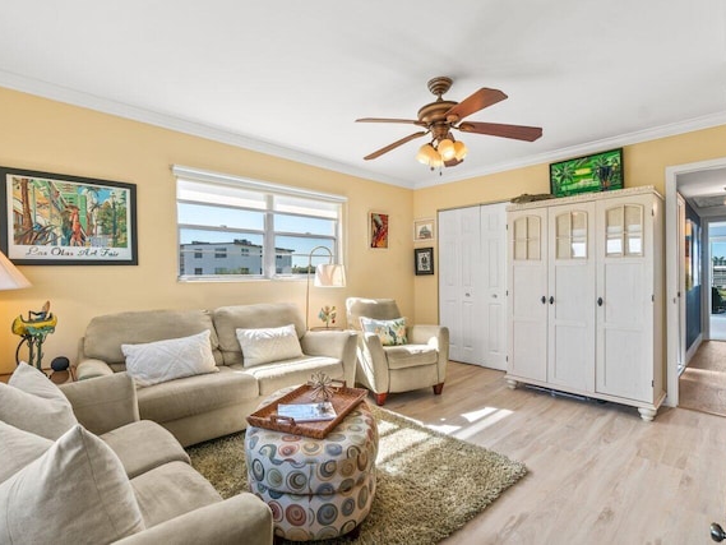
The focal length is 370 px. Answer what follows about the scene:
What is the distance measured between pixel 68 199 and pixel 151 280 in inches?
32.2

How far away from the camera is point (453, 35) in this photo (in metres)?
2.06

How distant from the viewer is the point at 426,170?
4706 mm

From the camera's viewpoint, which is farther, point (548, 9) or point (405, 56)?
point (405, 56)

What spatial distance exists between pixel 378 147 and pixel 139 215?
234 cm

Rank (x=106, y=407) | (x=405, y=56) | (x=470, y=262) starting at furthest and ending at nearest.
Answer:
(x=470, y=262)
(x=405, y=56)
(x=106, y=407)

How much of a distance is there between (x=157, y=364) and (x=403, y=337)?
2.31 m

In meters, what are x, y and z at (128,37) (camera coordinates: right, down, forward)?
(-1.31, -1.31, 2.03)

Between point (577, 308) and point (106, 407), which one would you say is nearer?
point (106, 407)

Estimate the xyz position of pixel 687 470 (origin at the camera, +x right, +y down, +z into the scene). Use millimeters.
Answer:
(1979, 1210, 2333)

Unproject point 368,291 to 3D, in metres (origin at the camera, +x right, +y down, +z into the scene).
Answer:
(0.06, 0.24, 4.74)

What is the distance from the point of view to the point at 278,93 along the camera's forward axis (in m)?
2.69

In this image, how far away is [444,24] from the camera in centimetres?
198

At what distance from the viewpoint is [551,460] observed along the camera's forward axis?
8.00 ft

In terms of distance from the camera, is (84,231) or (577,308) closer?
(84,231)

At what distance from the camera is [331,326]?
4108 millimetres

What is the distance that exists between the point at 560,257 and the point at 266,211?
2945mm

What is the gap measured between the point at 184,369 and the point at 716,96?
4389 millimetres

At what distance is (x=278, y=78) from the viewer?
248 cm

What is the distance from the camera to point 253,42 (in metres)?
2.10

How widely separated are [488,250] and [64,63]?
426cm

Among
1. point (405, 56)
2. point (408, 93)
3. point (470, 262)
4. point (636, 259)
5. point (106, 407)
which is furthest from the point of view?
point (470, 262)

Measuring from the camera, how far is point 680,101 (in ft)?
9.60
